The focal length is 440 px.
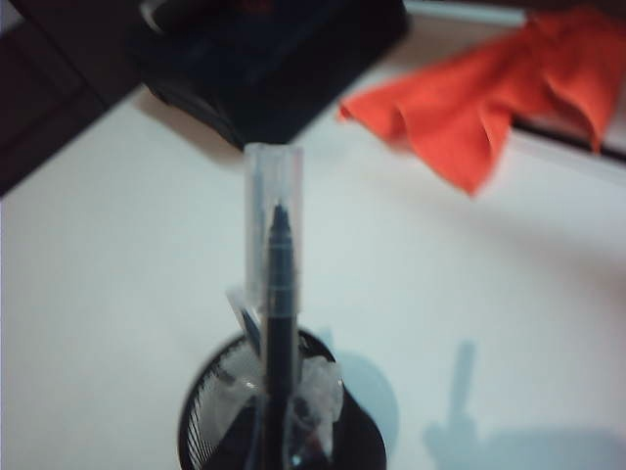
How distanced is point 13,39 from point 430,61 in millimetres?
2178

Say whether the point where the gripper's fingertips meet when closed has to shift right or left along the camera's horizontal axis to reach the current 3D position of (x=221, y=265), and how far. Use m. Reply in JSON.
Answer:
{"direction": "left", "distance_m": 0.090}

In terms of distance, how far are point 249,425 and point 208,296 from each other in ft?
1.19

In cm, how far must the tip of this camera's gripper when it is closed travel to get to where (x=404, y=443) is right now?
22.5

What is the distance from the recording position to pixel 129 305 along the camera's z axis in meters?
0.47

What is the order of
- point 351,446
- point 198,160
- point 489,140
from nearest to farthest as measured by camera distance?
1. point 351,446
2. point 489,140
3. point 198,160

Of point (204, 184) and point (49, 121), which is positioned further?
point (49, 121)

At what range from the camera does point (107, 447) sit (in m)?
0.37

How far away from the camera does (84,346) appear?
45.5 cm

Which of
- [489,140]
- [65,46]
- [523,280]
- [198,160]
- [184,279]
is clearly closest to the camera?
[523,280]

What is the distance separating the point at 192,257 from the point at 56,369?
172 millimetres

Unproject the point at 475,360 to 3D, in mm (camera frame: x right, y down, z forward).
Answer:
(107, 86, 303)

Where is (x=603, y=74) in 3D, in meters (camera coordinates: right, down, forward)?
(0.243, -0.135, 0.379)

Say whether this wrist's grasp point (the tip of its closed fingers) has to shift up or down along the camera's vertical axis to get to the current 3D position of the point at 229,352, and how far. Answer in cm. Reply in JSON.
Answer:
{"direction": "down", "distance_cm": 3.1}

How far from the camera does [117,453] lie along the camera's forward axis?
1.183 ft

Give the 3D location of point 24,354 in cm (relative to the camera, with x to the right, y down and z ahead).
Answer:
(-31.7, 13.1, 48.1)

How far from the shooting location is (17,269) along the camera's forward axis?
59.6 cm

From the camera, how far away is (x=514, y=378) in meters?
0.29

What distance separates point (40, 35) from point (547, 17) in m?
2.29

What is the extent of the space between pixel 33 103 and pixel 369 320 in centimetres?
235.6

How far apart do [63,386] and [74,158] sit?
1.469 feet

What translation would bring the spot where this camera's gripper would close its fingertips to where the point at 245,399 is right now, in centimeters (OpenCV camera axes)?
(-3.3, 5.7, 15.9)

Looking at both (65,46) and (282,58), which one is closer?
(282,58)

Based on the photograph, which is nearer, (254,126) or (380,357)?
(380,357)

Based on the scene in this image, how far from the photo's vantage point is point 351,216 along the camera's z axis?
16.86 inches

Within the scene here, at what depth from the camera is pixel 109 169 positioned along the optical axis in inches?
26.53

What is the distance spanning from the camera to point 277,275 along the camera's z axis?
10.5cm
